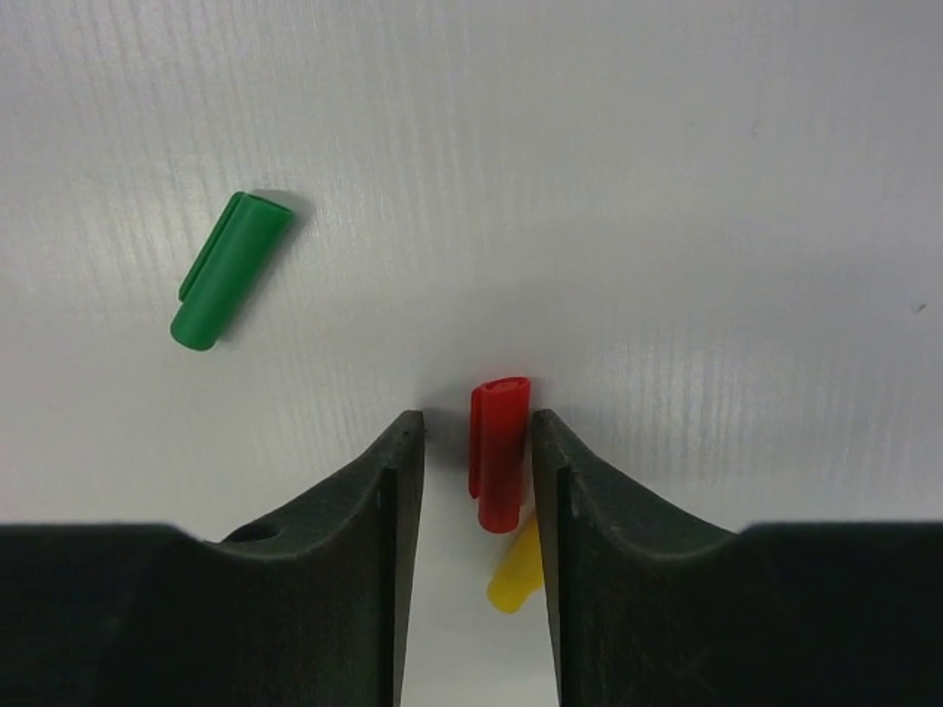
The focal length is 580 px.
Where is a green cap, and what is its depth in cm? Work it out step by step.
Location: (246, 234)
Edge pixels: (197, 255), (251, 286)
Size in pixels = √((251 − 197)² + (286 − 255)²) = 62 px
True size ≈ 1.5 cm
Depth = focal length × true size / size in pixels = 580 × 1.5 / 62 = 14.0 cm
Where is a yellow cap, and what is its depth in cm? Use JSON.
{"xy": [519, 578], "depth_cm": 15.7}
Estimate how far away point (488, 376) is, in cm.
14.7
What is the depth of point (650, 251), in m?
0.14
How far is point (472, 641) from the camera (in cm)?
17.2
